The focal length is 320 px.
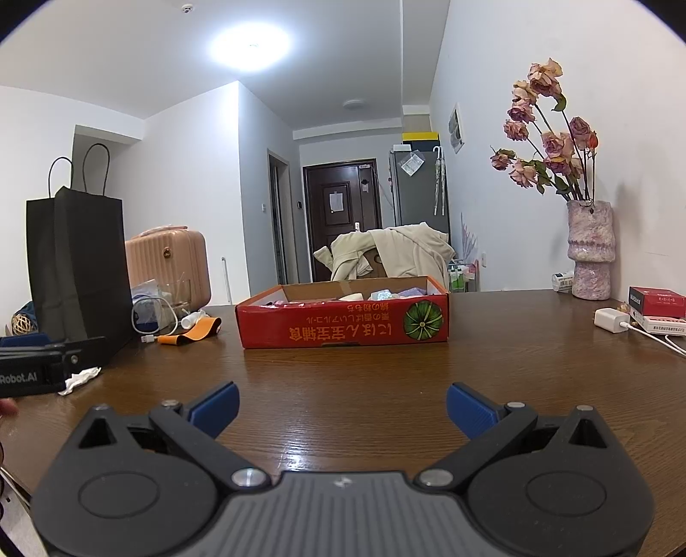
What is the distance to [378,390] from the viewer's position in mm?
327

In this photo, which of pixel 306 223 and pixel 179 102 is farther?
pixel 306 223

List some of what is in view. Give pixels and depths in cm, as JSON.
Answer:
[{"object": "crumpled white tissue", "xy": [82, 379], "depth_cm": 35.4}]

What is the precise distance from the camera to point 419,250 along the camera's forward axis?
1272mm

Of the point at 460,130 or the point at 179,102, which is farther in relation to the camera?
the point at 179,102

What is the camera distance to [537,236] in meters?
1.063

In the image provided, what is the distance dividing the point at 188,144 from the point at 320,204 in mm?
2497

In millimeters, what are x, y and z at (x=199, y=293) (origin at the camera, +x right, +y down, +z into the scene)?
(-393, -42, 797)

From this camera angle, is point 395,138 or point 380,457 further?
point 395,138

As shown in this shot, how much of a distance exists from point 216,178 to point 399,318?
9.874 feet

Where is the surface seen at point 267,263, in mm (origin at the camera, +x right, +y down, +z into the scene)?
(-880, -522, 3520)

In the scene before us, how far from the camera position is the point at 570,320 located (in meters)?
0.471

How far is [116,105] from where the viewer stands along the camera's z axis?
86.11 inches

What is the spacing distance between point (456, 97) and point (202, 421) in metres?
2.558

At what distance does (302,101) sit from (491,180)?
9.595ft

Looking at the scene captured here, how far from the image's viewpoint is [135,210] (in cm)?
296.8

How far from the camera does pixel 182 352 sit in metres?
0.493

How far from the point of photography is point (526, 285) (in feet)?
4.012
